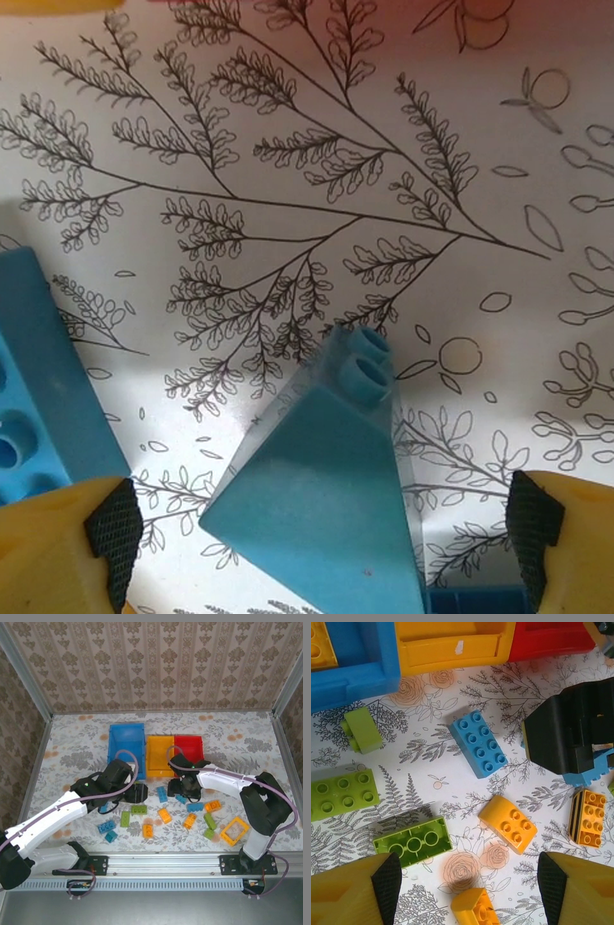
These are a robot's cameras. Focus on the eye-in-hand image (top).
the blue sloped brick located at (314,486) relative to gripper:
0.2 centimetres to the left, 0.7 centimetres up and 0.5 centimetres back.
